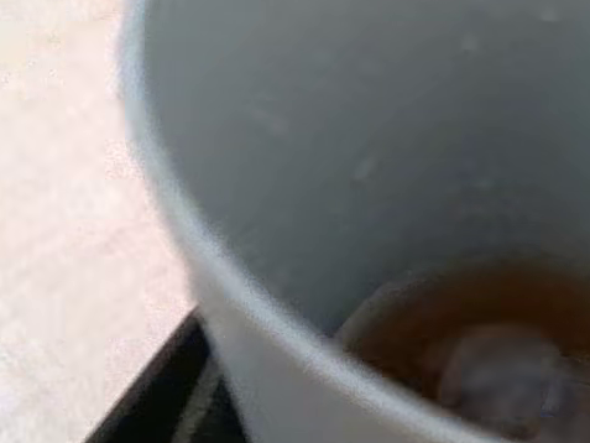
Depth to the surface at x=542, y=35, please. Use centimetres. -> roughly 9.1 cm
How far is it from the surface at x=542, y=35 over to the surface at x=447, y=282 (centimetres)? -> roughly 4.3 cm
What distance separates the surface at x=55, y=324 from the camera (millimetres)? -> roughly 184 mm
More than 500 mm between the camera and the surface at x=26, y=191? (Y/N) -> N
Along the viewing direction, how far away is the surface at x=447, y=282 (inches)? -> roughly 4.8 in
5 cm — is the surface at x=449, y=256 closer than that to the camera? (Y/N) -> N
